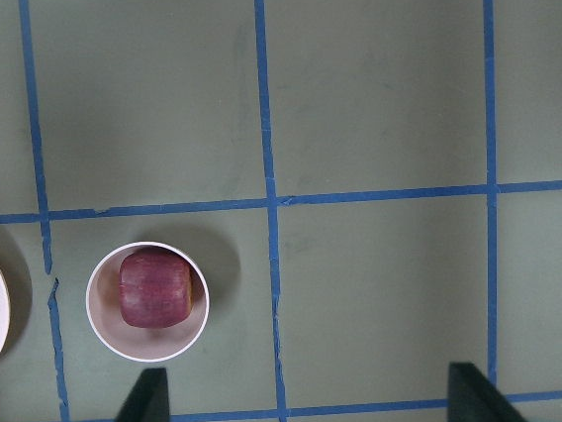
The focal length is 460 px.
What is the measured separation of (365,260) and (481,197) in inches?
5.55

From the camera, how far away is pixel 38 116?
0.474 m

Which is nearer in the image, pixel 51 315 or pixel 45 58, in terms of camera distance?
pixel 45 58

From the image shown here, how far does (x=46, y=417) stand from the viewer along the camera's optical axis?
0.511 m

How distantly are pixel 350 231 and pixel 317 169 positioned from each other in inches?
2.98

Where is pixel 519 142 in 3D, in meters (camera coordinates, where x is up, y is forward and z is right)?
(0.073, 0.494, 0.254)

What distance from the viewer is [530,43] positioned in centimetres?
48.3

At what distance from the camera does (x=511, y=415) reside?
0.115 meters

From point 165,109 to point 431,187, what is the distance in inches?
11.57

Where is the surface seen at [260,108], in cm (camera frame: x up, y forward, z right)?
(10.7, 48.1, -2.1)

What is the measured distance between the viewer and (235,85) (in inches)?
18.80

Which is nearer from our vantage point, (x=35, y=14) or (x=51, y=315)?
(x=35, y=14)

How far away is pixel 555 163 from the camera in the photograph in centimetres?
49.8

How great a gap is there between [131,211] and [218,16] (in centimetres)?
22.3

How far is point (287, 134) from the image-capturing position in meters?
0.485

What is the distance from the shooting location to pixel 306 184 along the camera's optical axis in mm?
491

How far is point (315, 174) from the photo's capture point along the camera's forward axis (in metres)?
0.490

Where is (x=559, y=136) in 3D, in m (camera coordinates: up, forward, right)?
(0.080, 0.495, 0.297)

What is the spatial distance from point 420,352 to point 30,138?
481 mm

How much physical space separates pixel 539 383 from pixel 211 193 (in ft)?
1.402
